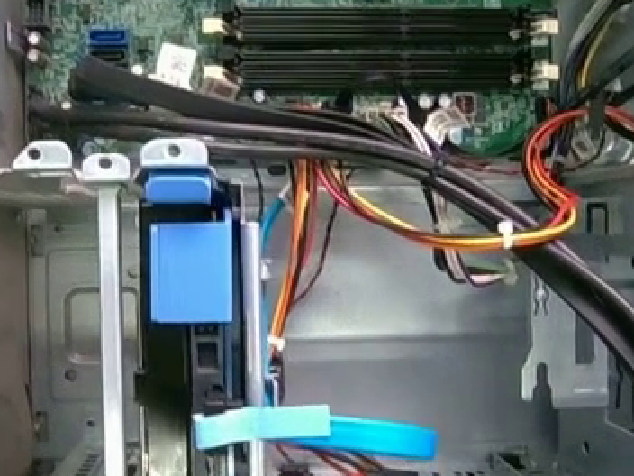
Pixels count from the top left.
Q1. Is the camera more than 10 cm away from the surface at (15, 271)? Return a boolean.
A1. true

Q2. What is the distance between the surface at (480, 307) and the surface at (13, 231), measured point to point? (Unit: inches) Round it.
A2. 9 in

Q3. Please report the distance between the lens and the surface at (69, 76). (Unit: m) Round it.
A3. 0.30 m

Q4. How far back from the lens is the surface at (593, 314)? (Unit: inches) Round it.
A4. 10 in

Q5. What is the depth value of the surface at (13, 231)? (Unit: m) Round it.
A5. 0.30 m

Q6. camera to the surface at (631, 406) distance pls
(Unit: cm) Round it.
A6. 35 cm

